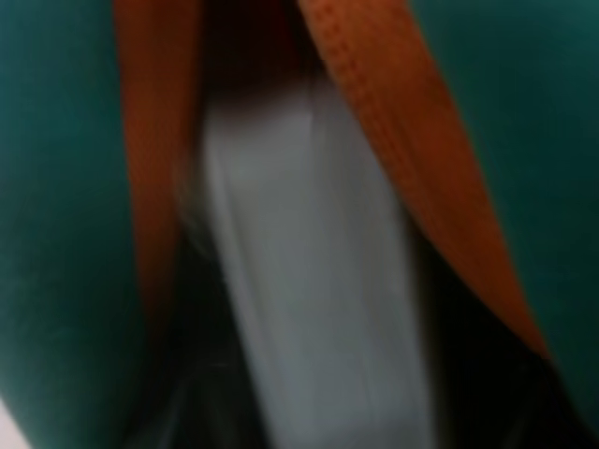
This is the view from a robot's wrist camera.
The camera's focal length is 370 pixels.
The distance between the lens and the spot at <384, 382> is 6.0 centimetres.
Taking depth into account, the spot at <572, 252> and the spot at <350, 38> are 4.1 centimetres apart.
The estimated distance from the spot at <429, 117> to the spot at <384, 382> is 4.2 centimetres.
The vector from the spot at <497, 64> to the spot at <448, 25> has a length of 0.8 centimetres.
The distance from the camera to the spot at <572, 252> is 4.6 centimetres.
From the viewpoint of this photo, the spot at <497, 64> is 4.7 centimetres away.
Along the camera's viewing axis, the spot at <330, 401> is 6.0 centimetres out.
